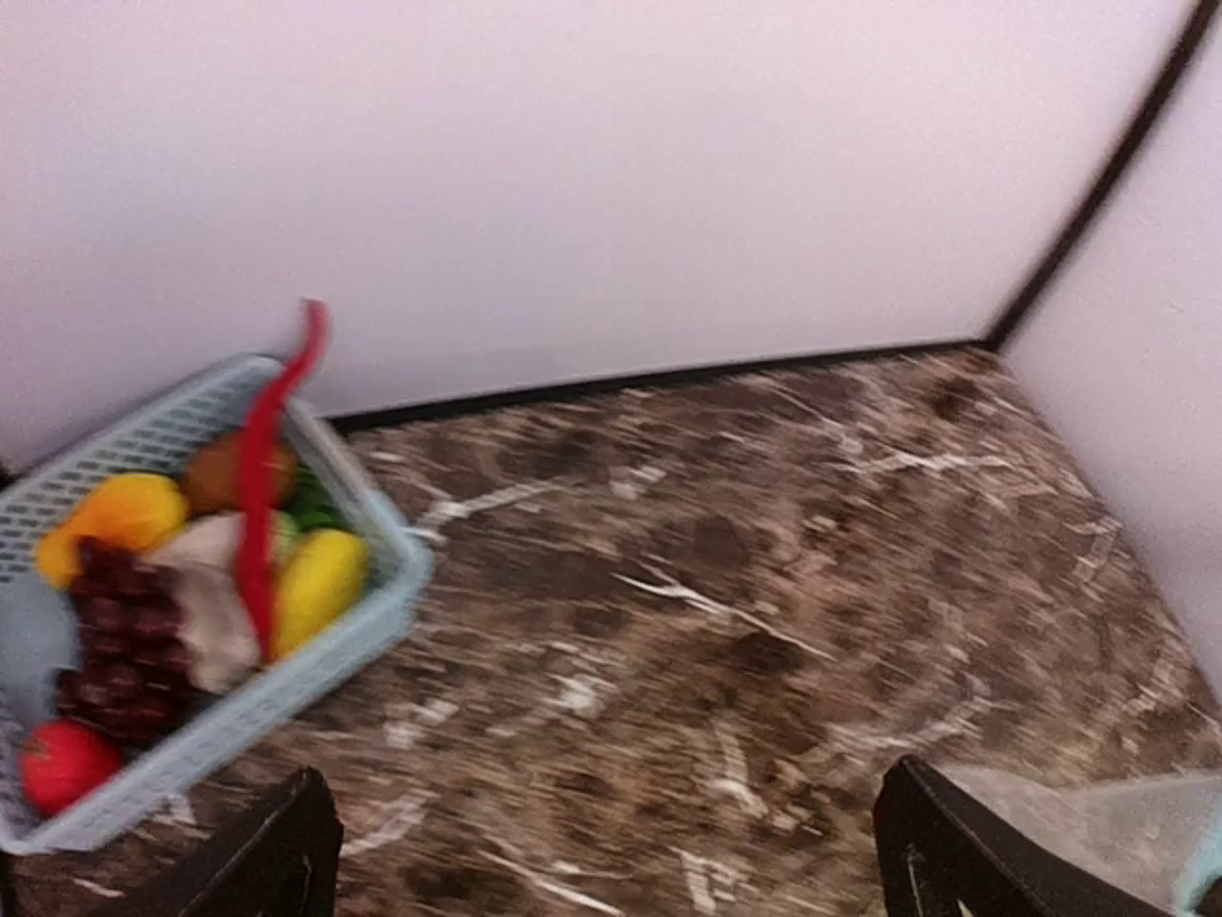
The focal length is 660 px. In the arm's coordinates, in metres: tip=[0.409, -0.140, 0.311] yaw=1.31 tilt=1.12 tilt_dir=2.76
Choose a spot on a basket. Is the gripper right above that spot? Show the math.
Basket: pixel (285, 688)
Spot straight below the gripper: (483, 884)
Gap right in the image ≈ -0.121 m
Gap up in the image ≈ 0.093 m
Image right, in the arm's axes = (cos(yaw), sin(yaw)) = (cos(1.31), sin(1.31)) = (0.258, 0.966)
Image up, in the arm's axes = (-sin(yaw), cos(yaw)) = (-0.966, 0.258)
Move = gap right · image right + gap up · image up = -0.121 · (0.258, 0.966) + 0.093 · (-0.966, 0.258) = (-0.121, -0.093) m
Goal = tip + move = (0.409, -0.140) + (-0.121, -0.093) = (0.288, -0.233) m
Length of the move = √((-0.121)² + (-0.093)²) = 0.153 m
Lined up (within 0.02 m)? 0.153 ≥ 0.02, so no
